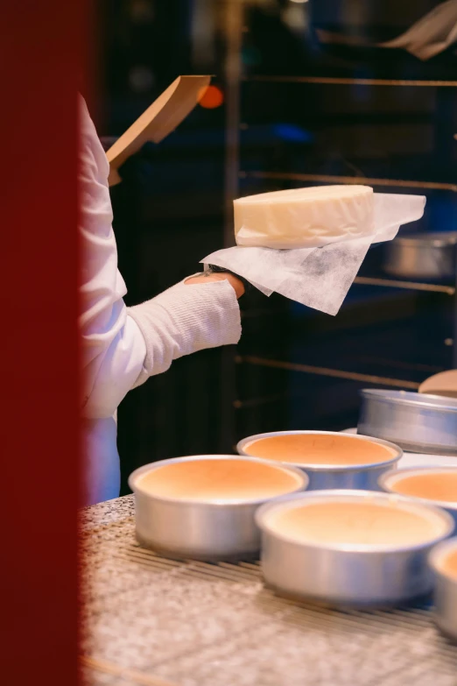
Need depth of the white paper sheet at pixel column 321, row 263 from the camera.
1.81 metres
Between the round aluminum pan at pixel column 348, row 560 and the surface at column 9, row 159, which is nearer the lens?
the surface at column 9, row 159
Is the surface at column 92, row 470 or is the round cheesecake at pixel column 355, row 524 the farther one from the camera?
the surface at column 92, row 470
How much distance lies between the surface at column 9, row 159 and the round aluminum pan at pixel column 348, row 560, point to point?
0.51 metres
Checking: how far is the surface at column 105, row 316 from my camera right now?
1.77 metres
Can you estimate how far the white paper sheet at pixel column 321, row 263 is from the round cheesecake at pixel column 355, row 524?
0.48 metres
What distance is the surface at column 63, row 427 from the camera at?
1.08 metres
